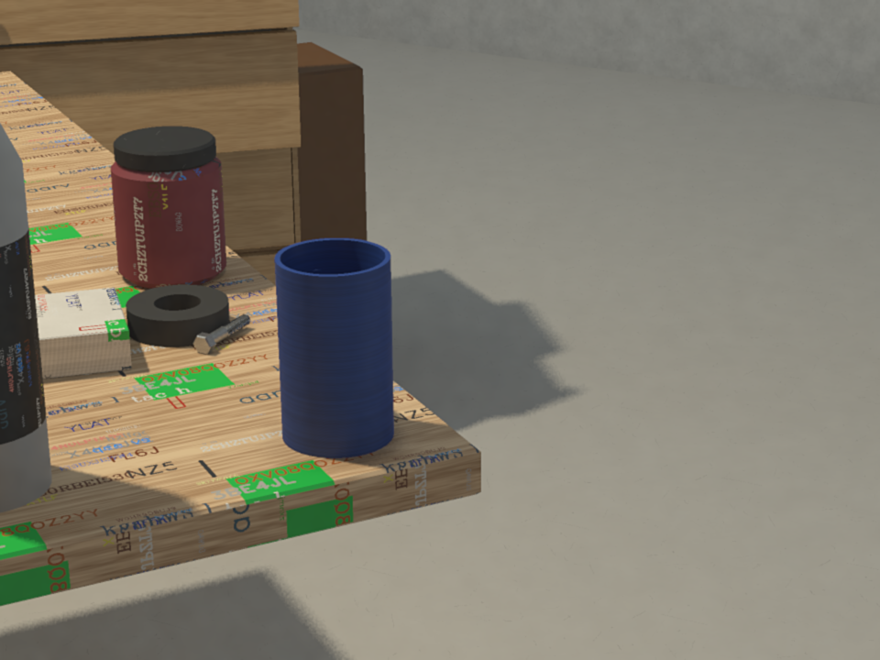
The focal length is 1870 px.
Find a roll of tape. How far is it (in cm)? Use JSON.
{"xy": [175, 314], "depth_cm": 124.8}
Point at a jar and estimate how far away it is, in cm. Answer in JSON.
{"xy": [168, 206], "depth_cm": 132.1}
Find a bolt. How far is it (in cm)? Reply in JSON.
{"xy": [215, 336], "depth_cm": 123.9}
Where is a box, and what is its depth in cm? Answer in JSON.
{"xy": [82, 333], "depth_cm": 119.4}
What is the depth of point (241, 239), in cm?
252.4
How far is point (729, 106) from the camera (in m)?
4.492
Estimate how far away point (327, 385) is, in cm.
106.7
